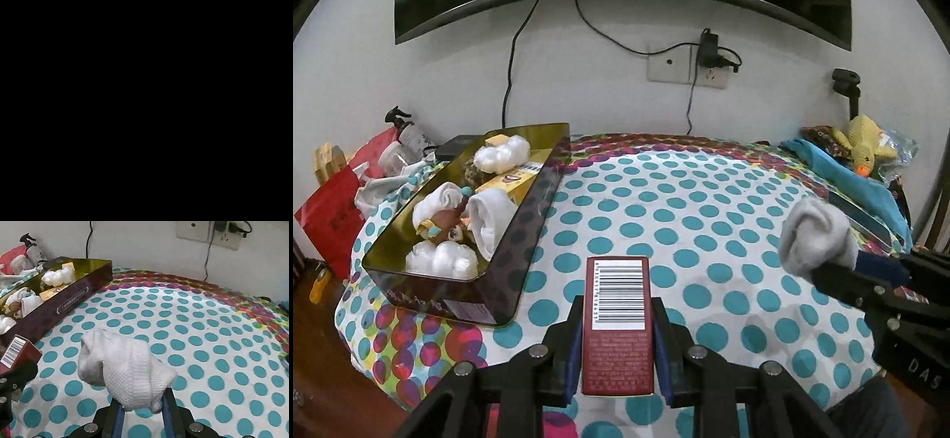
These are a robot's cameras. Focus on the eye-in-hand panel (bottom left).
In terms of distance to the camera, between the red box at <17, 355> and the dotted cloth at <202, 353> the larger belongs to the dotted cloth.
The Euclidean distance from the dotted cloth at <202, 353> to the red box at <17, 355> measures 24.2 centimetres.
Looking through the camera, the white sock at <123, 365> is about 10.0 centimetres away.
The real-world width of the white sock at <123, 365> is close to 3.7 centimetres.
